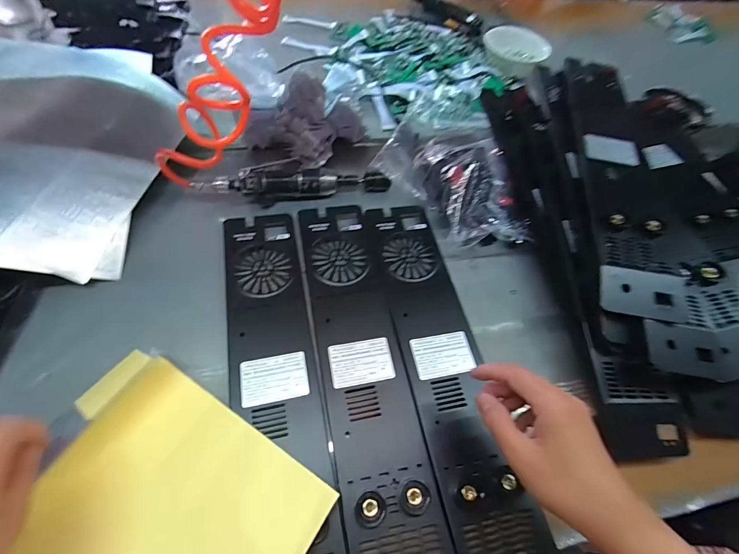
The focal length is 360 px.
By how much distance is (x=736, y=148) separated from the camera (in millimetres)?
721

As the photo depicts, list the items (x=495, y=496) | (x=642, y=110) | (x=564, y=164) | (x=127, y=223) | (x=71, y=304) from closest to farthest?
1. (x=495, y=496)
2. (x=71, y=304)
3. (x=127, y=223)
4. (x=564, y=164)
5. (x=642, y=110)

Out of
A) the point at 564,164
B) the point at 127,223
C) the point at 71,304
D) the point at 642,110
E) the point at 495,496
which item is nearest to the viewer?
the point at 495,496

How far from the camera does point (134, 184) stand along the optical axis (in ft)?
1.595

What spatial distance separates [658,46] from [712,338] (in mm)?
1140

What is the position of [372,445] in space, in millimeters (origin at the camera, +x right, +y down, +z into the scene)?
(3, 178, 376)

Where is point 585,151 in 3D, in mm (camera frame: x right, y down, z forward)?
(316, -184, 524)

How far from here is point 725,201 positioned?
54.7 centimetres

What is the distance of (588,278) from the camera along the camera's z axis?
432 mm

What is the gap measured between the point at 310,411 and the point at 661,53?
145.0 cm

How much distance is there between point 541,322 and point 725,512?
31.26 inches

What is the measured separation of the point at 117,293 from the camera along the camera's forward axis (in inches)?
17.83

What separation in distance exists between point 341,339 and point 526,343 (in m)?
0.242

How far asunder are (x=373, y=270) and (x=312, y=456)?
0.236 metres

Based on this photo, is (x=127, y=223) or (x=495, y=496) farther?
(x=127, y=223)

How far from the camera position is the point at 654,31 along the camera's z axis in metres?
1.084

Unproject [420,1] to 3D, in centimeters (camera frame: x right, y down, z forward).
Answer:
(13.6, -73.9, 95.7)

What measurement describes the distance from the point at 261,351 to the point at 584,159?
51.7cm

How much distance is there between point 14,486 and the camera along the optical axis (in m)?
0.248

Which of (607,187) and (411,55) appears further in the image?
(411,55)

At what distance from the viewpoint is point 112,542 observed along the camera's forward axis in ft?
1.018

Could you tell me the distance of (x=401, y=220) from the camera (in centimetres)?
54.1

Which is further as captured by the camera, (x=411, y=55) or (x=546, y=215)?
(x=411, y=55)
